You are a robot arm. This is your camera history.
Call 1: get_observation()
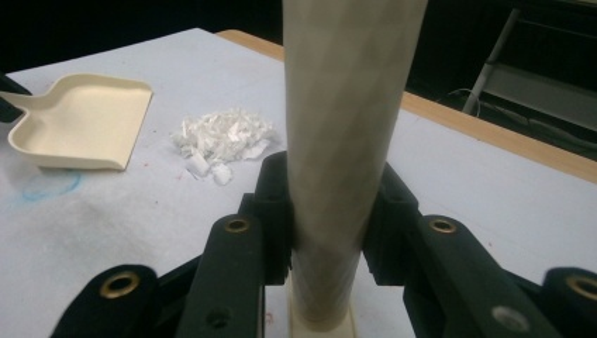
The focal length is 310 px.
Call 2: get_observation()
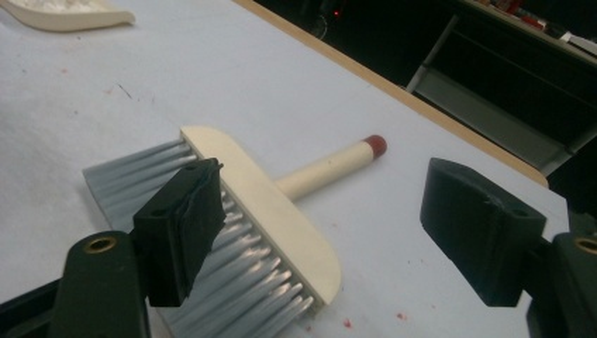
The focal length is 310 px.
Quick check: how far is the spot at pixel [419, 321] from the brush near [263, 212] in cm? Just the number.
12.6
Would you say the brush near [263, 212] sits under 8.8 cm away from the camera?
nope
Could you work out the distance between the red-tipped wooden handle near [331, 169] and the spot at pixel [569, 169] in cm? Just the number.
167.7
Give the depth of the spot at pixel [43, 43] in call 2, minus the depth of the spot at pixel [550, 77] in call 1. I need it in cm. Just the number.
-101.5
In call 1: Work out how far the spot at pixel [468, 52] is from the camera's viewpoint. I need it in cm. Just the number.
151.3
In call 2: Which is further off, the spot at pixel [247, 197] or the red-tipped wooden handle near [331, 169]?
red-tipped wooden handle near [331, 169]
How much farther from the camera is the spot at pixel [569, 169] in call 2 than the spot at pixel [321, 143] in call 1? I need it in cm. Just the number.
133.7
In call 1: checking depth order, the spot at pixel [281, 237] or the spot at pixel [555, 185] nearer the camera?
spot at pixel [281, 237]
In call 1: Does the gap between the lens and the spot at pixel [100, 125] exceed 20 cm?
yep
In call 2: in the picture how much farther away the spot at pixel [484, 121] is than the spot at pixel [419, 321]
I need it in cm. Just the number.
130.6
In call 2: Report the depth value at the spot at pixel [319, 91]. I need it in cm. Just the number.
37.9
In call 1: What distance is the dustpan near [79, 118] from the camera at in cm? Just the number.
35.5
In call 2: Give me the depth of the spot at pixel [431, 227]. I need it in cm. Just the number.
9.3
